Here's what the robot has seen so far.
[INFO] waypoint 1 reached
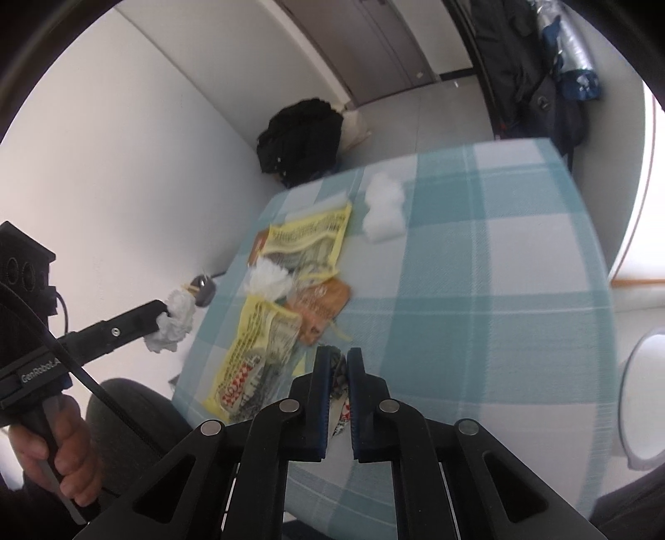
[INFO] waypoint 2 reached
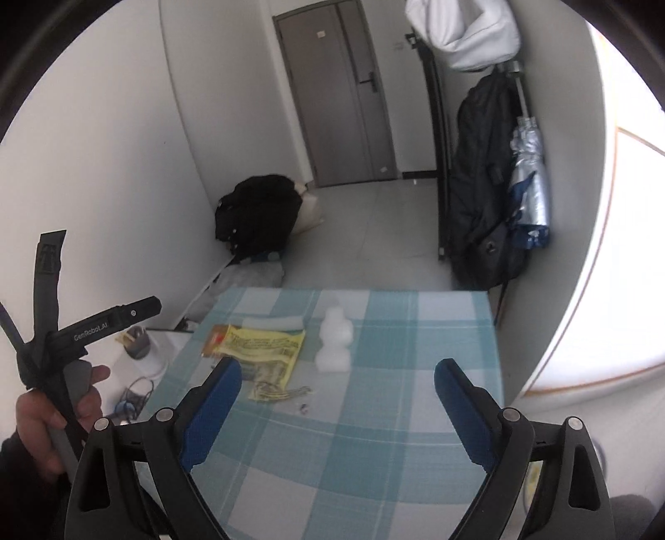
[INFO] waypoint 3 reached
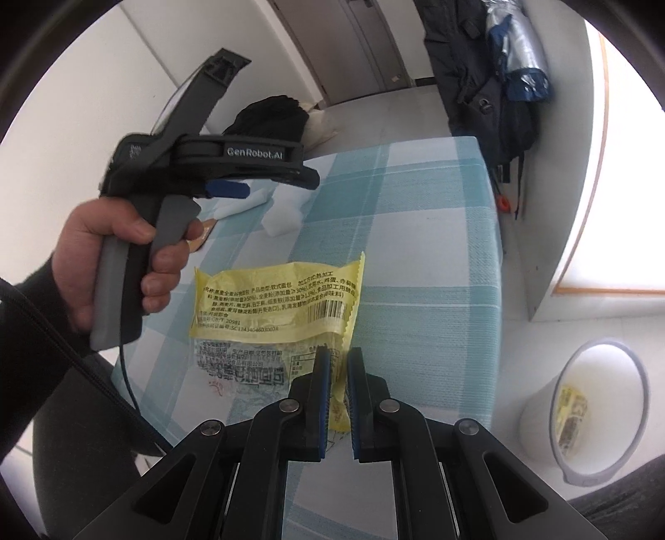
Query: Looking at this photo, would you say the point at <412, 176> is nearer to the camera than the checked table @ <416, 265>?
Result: No
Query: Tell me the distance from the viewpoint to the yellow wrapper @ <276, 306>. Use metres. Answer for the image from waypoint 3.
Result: The camera is 0.153 meters from the yellow wrapper @ <276, 306>.
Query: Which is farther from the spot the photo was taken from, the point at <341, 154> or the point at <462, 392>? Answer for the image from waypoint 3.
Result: The point at <341, 154> sits farther back.
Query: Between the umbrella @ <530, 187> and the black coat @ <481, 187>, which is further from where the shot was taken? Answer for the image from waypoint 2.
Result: The black coat lies farther out.
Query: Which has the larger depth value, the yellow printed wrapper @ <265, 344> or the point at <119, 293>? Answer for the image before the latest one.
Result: That's the point at <119, 293>.
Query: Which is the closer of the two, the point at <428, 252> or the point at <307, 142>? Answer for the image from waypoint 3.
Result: Looks like the point at <428, 252>.
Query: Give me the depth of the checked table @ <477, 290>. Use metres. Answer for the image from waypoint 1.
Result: Estimated at 0.158 meters.
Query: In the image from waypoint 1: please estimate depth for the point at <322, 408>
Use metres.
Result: Maybe 0.076 meters.
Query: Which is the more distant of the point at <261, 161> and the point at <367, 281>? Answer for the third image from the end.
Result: the point at <261, 161>
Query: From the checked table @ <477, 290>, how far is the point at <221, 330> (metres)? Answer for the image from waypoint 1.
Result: Around 0.288 meters, point to point.
